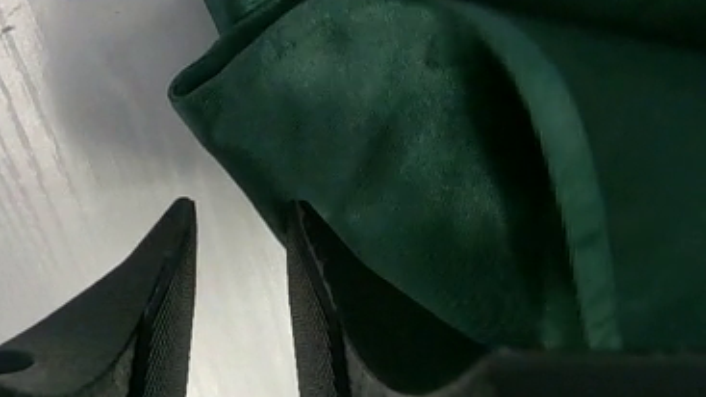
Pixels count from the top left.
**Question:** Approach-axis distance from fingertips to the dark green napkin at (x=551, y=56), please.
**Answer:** 3.3 centimeters.

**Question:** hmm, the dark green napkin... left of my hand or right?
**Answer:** Right.

